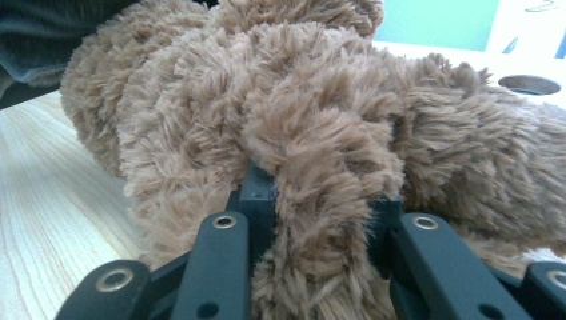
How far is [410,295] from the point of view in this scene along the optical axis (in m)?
0.067

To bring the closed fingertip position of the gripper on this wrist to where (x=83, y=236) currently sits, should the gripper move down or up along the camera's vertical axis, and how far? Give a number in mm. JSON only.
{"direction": "down", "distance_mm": 45}

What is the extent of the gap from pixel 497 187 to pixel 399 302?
48mm

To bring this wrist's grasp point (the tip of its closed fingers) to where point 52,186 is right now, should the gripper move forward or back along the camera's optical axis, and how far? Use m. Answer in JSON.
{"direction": "forward", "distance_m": 0.132}

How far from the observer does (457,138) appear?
0.085 metres

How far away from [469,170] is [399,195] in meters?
0.028

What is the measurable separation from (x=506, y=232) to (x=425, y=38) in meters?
1.767

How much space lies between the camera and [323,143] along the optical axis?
0.078 metres

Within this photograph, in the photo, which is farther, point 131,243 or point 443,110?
point 131,243

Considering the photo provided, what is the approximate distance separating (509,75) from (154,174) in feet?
1.237

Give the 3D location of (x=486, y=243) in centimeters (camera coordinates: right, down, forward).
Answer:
(6.4, 2.6, 9.0)

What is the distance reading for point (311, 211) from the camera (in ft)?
0.246

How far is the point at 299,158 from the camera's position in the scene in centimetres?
7.8

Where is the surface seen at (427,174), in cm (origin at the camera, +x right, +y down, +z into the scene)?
(4.4, 0.4, 8.8)

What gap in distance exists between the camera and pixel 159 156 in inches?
4.23

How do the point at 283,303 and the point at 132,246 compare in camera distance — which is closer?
the point at 283,303

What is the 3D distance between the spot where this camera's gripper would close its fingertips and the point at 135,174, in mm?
66

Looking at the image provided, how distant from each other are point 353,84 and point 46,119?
0.422 metres

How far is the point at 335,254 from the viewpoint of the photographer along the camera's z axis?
73mm

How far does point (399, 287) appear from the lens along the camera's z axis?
2.74 inches

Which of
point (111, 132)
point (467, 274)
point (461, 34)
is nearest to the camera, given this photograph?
point (467, 274)

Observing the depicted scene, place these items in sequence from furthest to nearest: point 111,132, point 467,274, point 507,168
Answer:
point 111,132, point 507,168, point 467,274

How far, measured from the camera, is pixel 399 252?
0.231ft

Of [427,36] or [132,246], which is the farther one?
[427,36]

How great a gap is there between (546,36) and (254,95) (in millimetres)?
1923

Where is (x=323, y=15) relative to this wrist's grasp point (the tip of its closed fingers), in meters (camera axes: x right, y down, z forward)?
(0.012, -0.081, 0.036)

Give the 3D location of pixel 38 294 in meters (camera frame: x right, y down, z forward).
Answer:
(-0.138, 0.076, 0.163)
